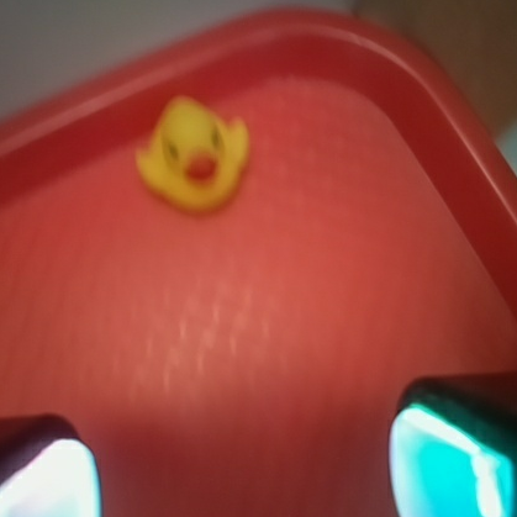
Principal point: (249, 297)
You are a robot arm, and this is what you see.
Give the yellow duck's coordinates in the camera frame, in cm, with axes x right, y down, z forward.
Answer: -1.6, -4.0, 11.8
